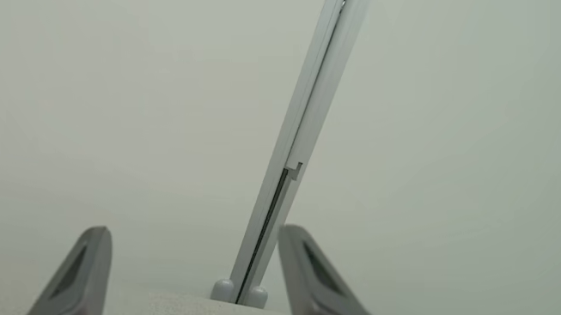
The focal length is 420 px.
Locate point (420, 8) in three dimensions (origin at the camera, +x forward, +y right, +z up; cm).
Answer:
(77.9, 22.8, 24.5)

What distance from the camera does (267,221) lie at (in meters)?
0.807

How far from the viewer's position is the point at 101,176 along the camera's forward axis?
27.12 inches

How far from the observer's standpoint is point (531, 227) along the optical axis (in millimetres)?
939

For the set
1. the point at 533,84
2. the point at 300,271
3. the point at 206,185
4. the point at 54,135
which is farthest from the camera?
the point at 533,84

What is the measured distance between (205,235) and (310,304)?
0.711 m

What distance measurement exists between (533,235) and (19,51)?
3.378 ft

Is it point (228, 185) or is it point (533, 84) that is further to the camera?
point (533, 84)

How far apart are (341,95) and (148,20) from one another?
1.140 feet

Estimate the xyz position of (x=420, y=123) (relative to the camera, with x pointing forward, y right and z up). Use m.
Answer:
(0.825, 0.248, 0.059)

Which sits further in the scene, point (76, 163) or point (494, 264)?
point (494, 264)

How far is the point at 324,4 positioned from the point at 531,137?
48.0cm

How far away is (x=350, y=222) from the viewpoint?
836 millimetres

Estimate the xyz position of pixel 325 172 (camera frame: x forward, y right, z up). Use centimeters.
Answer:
(80.1, 8.0, -3.0)

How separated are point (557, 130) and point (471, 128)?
0.182 metres

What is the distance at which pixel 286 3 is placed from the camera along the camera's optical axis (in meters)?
0.719

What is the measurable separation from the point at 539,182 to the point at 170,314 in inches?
31.72

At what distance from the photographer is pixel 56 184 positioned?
0.670 m

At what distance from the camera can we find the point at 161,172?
0.718 metres

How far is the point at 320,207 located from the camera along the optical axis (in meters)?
0.813

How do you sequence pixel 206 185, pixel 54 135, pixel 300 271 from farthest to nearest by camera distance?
pixel 206 185 > pixel 54 135 > pixel 300 271

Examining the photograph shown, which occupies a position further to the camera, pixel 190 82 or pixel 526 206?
pixel 526 206

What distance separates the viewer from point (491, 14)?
0.814 m
